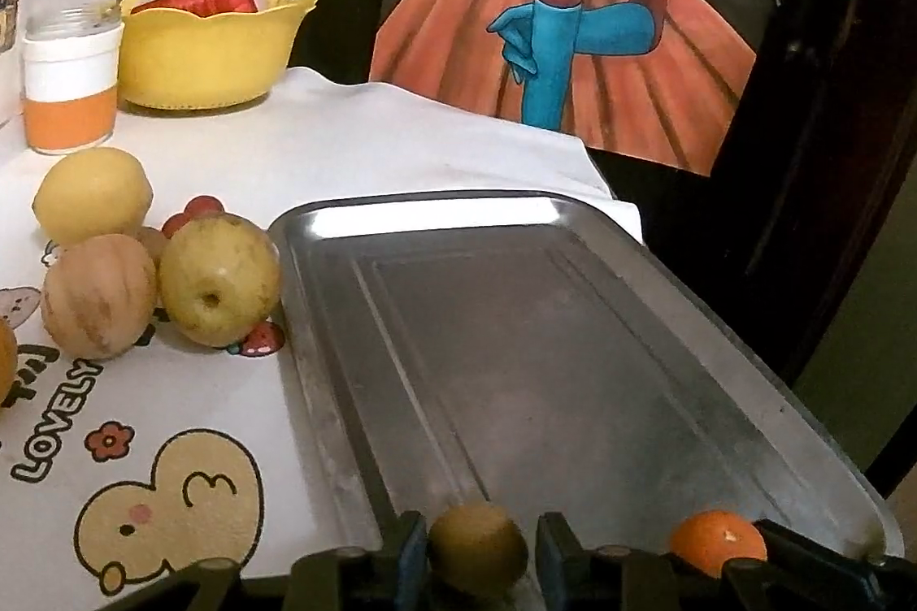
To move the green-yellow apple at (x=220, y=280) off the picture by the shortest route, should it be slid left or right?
left
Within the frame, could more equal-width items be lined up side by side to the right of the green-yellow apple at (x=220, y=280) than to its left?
yes
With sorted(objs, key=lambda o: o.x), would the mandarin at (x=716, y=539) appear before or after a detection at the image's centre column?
after
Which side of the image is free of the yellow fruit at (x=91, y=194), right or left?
right
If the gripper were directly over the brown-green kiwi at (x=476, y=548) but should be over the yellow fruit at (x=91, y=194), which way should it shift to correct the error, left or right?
left
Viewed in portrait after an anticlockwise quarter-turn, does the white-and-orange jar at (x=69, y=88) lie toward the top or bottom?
bottom
